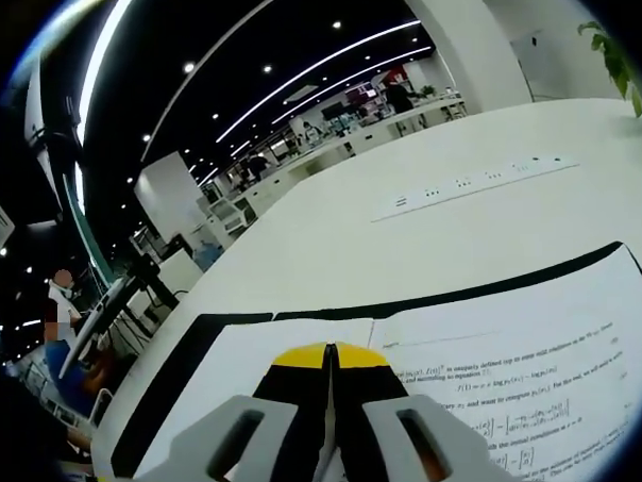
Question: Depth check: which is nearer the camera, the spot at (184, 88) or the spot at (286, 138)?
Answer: spot at (184, 88)

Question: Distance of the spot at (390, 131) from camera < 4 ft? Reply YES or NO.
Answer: NO

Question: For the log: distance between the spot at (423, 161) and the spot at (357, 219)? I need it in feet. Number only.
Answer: 0.7

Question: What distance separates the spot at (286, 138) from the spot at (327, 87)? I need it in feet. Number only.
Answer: 6.7

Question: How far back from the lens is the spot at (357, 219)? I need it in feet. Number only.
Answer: 1.0

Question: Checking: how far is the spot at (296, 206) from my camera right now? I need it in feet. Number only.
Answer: 1.8

